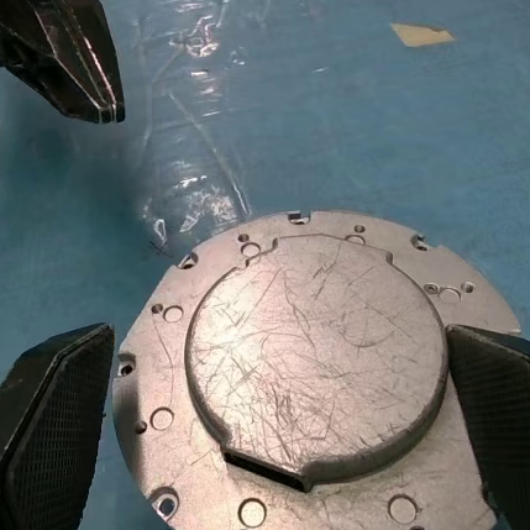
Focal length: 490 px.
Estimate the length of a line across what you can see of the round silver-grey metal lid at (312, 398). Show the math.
True size ≈ 7.0 cm
Opposite edges: (119, 374), (461, 418)
Size in the image = √((461 - 119)² + (418 - 374)²) = 345 px
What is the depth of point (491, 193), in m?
0.192
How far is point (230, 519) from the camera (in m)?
0.084
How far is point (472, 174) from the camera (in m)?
0.199
